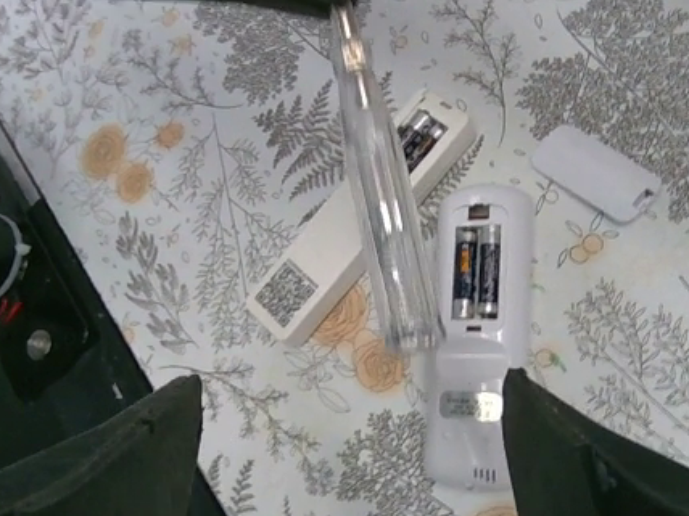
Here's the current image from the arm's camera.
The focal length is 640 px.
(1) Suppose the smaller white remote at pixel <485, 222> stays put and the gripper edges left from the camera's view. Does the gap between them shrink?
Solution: No
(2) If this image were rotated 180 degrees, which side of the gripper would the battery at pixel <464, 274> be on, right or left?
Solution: Left
